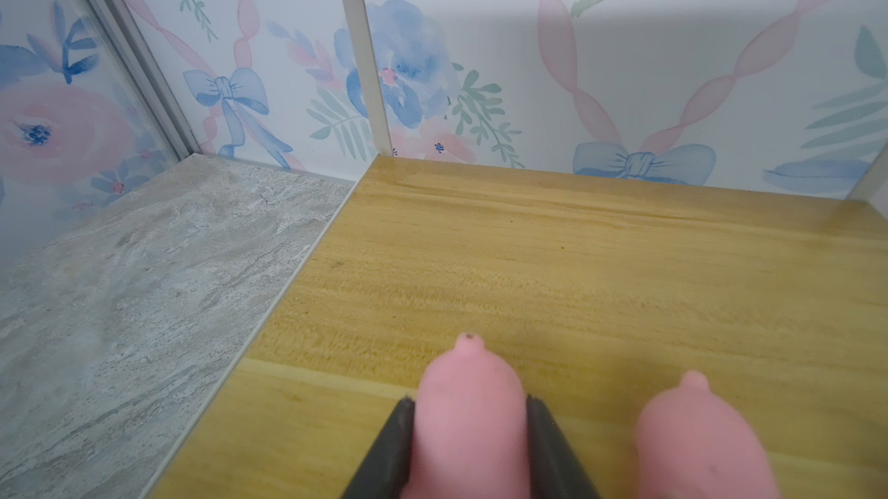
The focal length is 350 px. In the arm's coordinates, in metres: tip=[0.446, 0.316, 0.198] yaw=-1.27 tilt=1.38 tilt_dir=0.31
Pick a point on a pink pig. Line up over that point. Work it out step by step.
Pink pig: pixel (705, 473)
Where the gripper would land: (466, 418)
Gap right in the image ≈ 0.056 m
Gap up in the image ≈ -0.014 m
Image right, in the arm's axes = (cos(yaw), sin(yaw)) = (cos(-1.27), sin(-1.27)) = (0.296, -0.955)
Image up, in the arm's axes = (-sin(yaw), cos(yaw)) = (0.955, 0.296)
Move = gap right × image right + gap up × image up = 0.056 × (0.296, -0.955) + (-0.014) × (0.955, 0.296) = (0.003, -0.058) m
New position = tip + move = (0.446, 0.316) + (0.003, -0.058) = (0.449, 0.258) m
Length of the move = √(0.003² + (-0.058)²) = 0.058 m
Lined up to begin with (within 0.02 m)? 0.058 ≥ 0.02, so no
